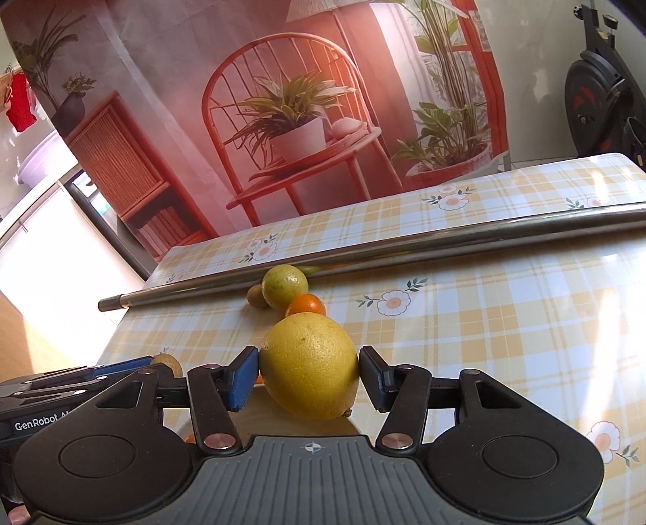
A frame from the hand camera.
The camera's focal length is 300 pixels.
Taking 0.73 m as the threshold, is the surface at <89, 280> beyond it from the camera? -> Yes.
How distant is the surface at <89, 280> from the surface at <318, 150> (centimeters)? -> 110 cm.
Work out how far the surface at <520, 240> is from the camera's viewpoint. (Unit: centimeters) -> 22 cm.
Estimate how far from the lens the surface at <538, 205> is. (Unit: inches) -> 10 in.
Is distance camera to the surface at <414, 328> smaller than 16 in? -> Yes.
